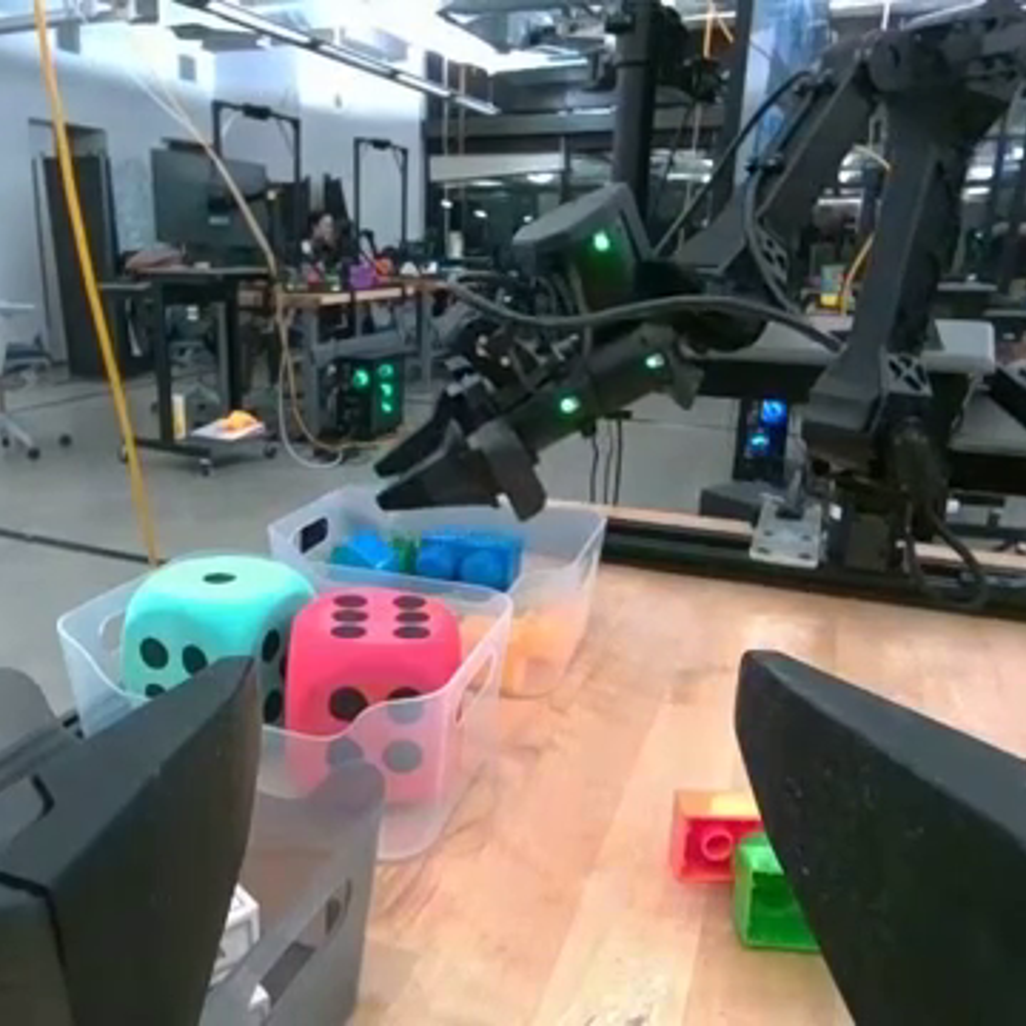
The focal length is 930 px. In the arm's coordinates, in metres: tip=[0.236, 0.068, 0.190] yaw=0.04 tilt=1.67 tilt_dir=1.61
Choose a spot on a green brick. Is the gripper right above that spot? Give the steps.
Green brick: at (770, 916)
Where the gripper would land: below the image
Error right in the image: about 0.132 m
Error up in the image: about 0.204 m
Image right, in the arm's axes = (cos(yaw), sin(yaw)) = (cos(0.04), sin(0.04)) = (0.999, 0.040)
Image up, in the arm's axes = (-sin(yaw), cos(yaw)) = (-0.040, 0.999)
Move = error right * image right + error up * image up = 0.132 * (0.999, 0.040) + 0.204 * (-0.040, 0.999) = (0.124, 0.209) m
Goal = tip + move = (0.236, 0.068) + (0.124, 0.209) = (0.360, 0.277) m
Length of the move = sqrt(0.124^2 + 0.209^2) = 0.243 m
Lined up (within 0.02 m)? 0.243 >= 0.02, so no
